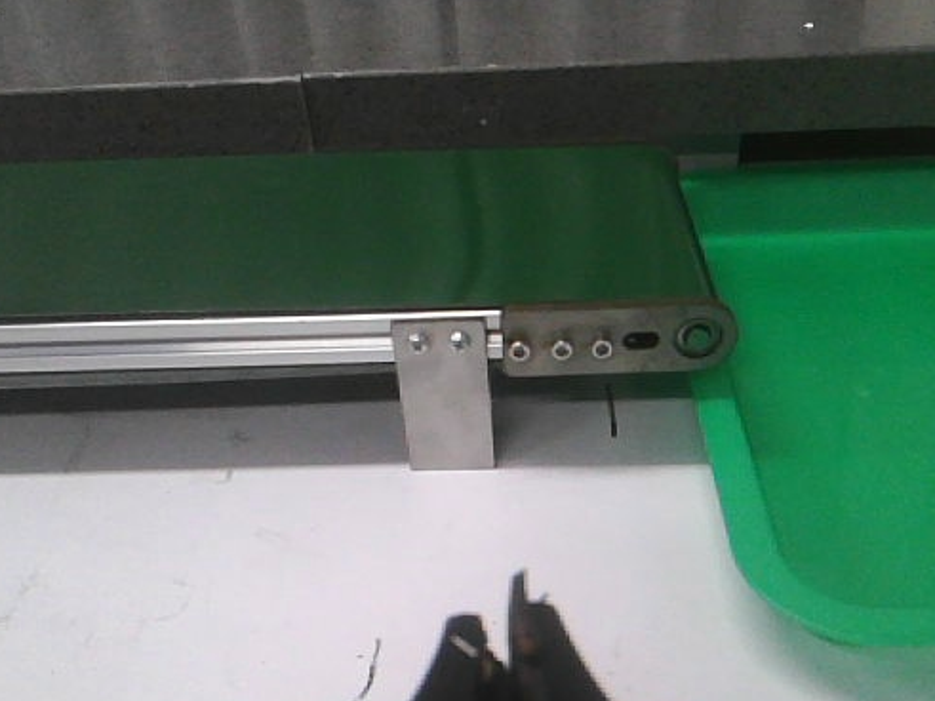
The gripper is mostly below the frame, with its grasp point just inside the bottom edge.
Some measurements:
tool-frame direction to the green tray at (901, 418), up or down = down
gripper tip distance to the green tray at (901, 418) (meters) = 0.304
